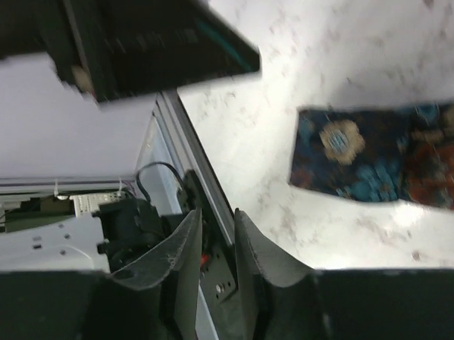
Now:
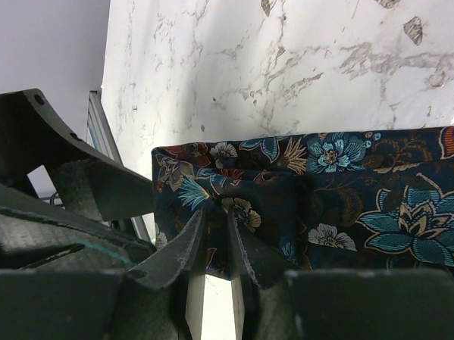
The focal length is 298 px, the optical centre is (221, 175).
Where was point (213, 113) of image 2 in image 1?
[345, 91]
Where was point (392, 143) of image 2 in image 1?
out of view
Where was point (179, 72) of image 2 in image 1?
[302, 58]
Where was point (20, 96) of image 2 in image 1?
moved
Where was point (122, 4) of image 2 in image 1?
[227, 3]
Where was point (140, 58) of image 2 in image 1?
hidden
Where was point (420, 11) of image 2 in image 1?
out of view
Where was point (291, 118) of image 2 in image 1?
[446, 89]
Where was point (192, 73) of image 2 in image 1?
[320, 58]
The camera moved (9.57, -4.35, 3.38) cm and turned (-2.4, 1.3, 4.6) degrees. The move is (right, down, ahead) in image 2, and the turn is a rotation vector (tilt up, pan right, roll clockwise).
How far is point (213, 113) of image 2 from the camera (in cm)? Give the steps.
In image 1: (345, 91)
Lens distortion: small
Corrected for the turn = (345, 91) rotated by (2.4, -1.3, -4.6) degrees = (331, 69)
Shift in x = 331 - 213 = 118 px
Pixels from centre = 331 - 221 = 110 px
Depth = (focal length * move right - pixels from centre * move ahead) / shift = (298 * 9.57 - 110 * 3.38) / 118 = (2851.86 - 371.8) / 118 = 2480.06 / 118 = 21.0 cm
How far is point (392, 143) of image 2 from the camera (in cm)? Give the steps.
In image 1: out of view, so can't triangulate
Depth by eye ≈ 10.5 cm
